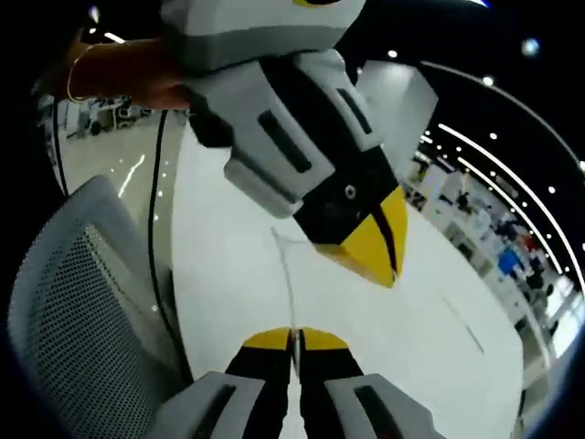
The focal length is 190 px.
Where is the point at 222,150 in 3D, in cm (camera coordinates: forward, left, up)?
(68.6, 28.4, 33.6)

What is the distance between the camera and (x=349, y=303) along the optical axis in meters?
0.298

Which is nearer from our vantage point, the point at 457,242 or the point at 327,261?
the point at 327,261

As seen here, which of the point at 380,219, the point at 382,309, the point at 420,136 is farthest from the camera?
the point at 420,136

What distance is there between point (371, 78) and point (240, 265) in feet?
10.621

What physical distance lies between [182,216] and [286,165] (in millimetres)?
329

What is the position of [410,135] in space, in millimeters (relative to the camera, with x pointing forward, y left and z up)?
(2246, -1765, 1488)

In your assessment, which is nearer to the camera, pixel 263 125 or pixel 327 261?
pixel 263 125

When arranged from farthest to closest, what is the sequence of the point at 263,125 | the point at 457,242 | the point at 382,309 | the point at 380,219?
the point at 457,242 > the point at 382,309 > the point at 380,219 > the point at 263,125

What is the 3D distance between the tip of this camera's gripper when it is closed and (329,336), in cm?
3.5

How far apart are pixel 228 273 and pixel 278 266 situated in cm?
8.4

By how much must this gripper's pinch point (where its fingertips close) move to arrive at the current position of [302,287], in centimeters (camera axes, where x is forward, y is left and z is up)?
(16.6, -0.2, -2.7)

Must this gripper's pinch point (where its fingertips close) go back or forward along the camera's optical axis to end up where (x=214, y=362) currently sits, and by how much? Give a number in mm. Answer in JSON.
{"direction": "forward", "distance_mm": 35}

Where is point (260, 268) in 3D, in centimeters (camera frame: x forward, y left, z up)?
(29.6, 5.2, -5.3)

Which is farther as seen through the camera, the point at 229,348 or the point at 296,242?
the point at 296,242

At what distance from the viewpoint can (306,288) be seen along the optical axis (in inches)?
11.62

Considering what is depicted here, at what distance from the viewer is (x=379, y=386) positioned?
0.047 metres

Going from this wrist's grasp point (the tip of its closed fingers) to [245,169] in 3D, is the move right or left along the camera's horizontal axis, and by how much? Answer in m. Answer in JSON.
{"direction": "left", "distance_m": 0.029}

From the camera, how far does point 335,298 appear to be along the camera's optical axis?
0.974 ft

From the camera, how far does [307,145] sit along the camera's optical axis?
6.9 cm

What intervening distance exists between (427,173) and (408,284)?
222.8 centimetres

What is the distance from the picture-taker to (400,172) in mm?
2262

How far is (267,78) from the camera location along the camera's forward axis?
68mm

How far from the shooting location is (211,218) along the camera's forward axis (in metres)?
0.349

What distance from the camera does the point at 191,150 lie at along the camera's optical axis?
59.8 cm

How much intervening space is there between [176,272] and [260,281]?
4.85 inches

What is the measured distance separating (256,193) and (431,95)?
3463 millimetres
